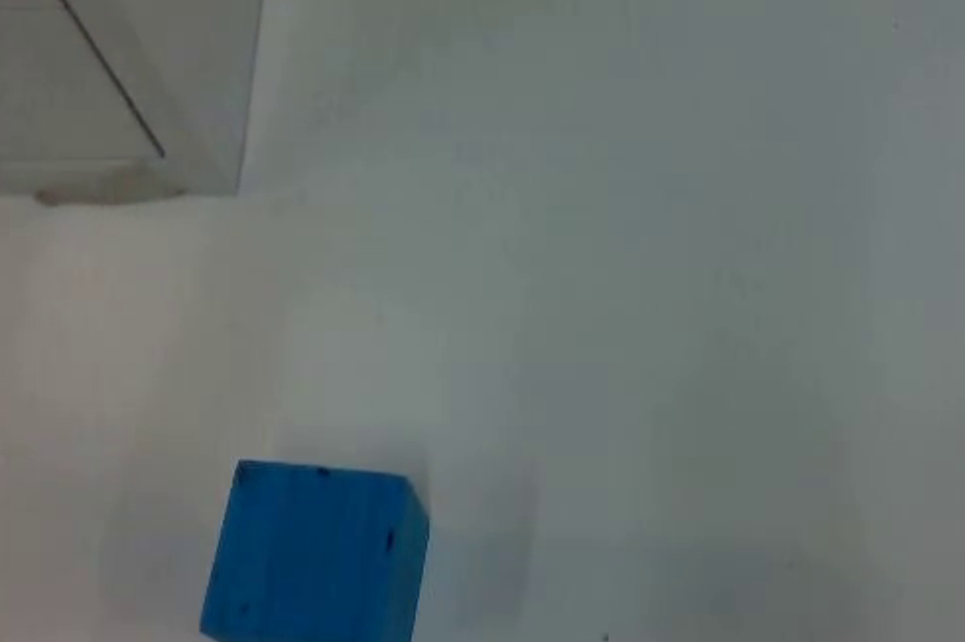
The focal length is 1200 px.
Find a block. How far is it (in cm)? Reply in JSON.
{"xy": [316, 564], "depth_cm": 33.6}
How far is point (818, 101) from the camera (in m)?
0.451
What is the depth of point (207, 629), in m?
0.333
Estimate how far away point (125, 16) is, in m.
0.353
